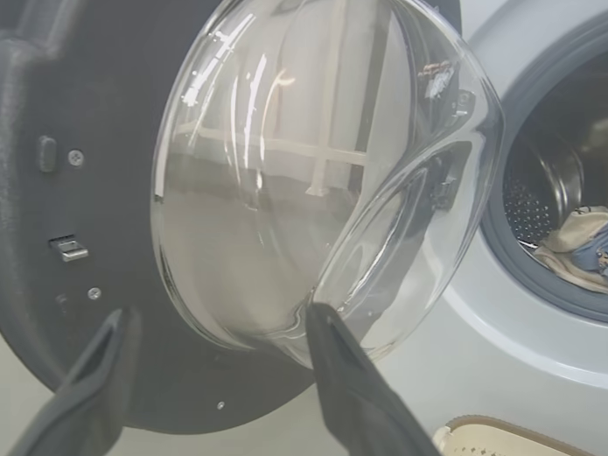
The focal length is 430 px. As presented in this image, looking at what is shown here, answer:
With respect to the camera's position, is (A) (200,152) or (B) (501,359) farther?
(B) (501,359)

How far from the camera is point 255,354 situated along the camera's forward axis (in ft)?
1.210

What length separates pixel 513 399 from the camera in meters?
0.598

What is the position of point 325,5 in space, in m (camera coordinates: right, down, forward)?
(0.012, -0.134, 0.277)

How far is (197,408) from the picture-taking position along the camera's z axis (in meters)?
0.328

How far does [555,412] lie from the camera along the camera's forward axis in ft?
1.903

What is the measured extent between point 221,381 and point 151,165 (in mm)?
198

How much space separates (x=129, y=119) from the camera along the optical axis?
21.6cm

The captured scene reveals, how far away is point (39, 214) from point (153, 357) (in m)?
0.127

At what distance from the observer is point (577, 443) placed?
0.580 metres

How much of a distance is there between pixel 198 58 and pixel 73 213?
0.109 m

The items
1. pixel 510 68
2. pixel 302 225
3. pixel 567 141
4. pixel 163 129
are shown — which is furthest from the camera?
pixel 567 141

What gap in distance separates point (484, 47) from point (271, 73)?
0.350m

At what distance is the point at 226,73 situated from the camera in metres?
0.246

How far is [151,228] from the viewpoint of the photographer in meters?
0.245

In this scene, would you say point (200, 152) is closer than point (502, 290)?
Yes

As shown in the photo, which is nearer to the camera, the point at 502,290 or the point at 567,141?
the point at 502,290

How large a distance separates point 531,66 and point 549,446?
464 millimetres

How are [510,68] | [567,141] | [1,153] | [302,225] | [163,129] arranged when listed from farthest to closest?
[567,141], [510,68], [302,225], [163,129], [1,153]

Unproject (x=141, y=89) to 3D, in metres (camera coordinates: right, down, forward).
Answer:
(-0.083, -0.071, 0.217)

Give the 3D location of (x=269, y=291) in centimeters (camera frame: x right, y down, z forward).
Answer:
(-2.4, 4.7, 30.9)

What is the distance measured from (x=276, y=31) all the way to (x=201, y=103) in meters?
0.062

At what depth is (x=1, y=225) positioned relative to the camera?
18.0 centimetres
